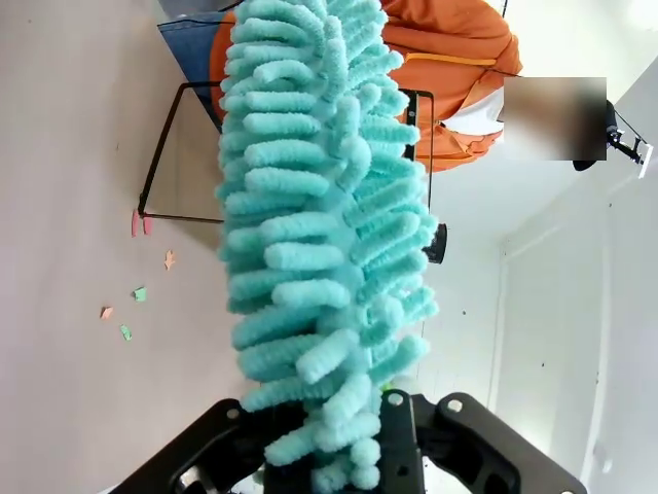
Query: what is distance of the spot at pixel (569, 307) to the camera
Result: 2098 mm from the camera.
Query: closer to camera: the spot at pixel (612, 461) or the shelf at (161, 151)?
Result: Should be the shelf at (161, 151).
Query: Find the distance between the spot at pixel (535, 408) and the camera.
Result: The depth is 2125 mm.
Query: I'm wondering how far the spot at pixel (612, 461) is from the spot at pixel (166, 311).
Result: ~2011 mm
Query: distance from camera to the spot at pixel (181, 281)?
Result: Roughly 556 mm.
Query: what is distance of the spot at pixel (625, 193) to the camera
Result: The spot at pixel (625, 193) sits about 1710 mm away.
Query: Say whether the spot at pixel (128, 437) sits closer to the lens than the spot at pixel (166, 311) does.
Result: yep
